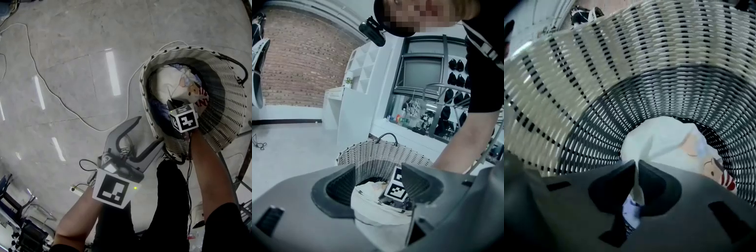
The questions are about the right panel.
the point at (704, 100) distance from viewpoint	12.8 centimetres.
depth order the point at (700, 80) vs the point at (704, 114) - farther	The point at (704, 114).
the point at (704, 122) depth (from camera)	15.6 centimetres.
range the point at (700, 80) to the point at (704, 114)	9.9 centimetres.
